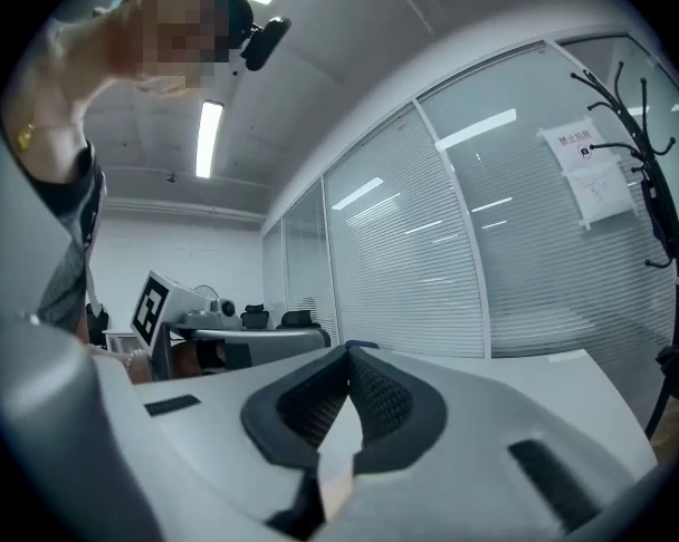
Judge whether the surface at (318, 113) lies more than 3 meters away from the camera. no
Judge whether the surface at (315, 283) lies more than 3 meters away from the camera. no
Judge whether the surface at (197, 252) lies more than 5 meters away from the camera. no
